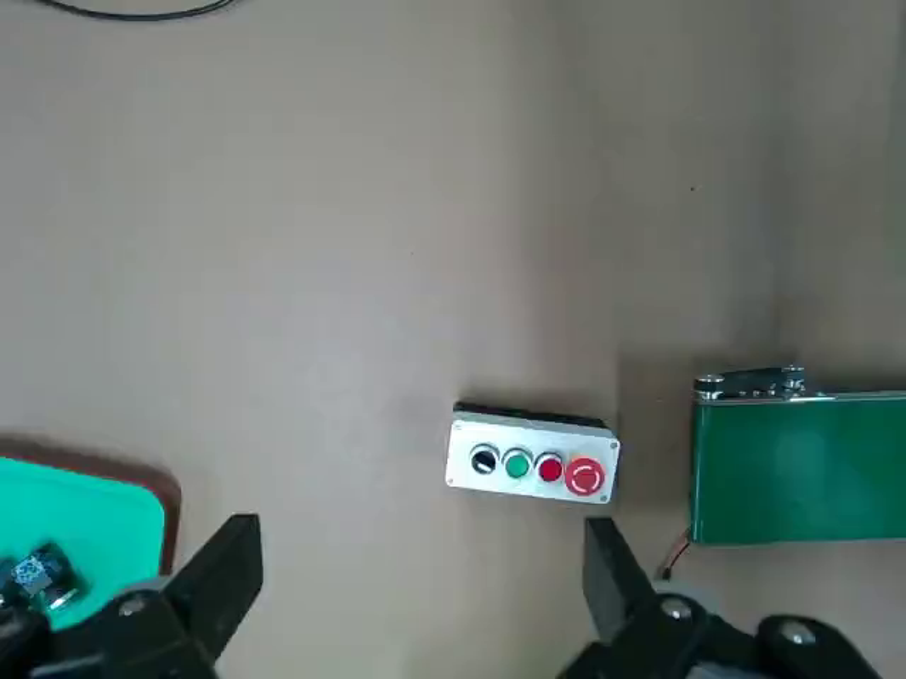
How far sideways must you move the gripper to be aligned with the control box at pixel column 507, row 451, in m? Right by 0.054 metres.
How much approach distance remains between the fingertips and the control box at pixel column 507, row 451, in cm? 38.7 centimetres.
